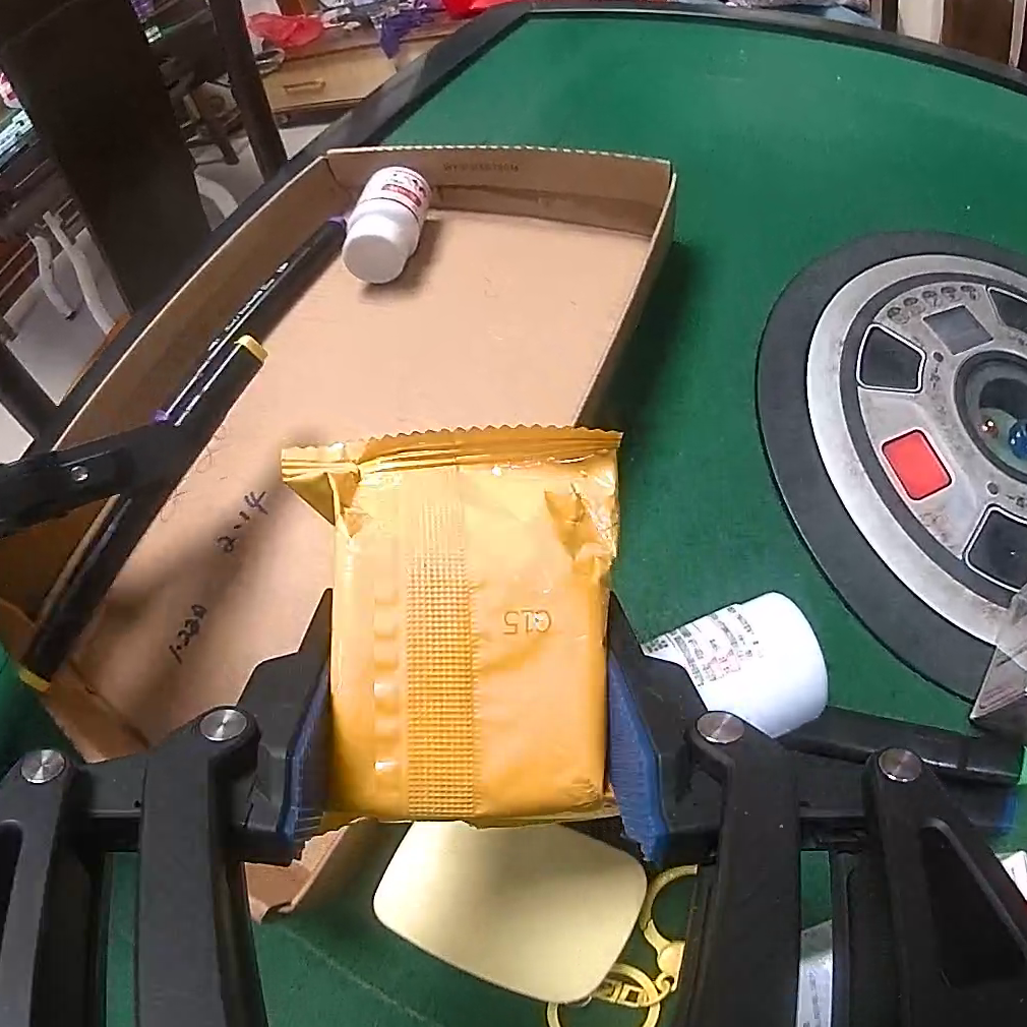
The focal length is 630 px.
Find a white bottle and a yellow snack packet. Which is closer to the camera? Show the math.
White bottle: pixel (759, 657), depth ≈ 12.0 cm
Yellow snack packet: pixel (475, 617), depth ≈ 9.5 cm
Compare the depths: 9.5 < 12.0
Closer: yellow snack packet
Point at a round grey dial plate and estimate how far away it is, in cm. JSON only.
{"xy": [993, 444], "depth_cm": 17.3}
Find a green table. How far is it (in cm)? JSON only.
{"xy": [778, 149], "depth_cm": 30.3}
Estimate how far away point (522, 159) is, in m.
0.277
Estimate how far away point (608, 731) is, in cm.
8.9
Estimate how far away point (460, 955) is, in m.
0.115
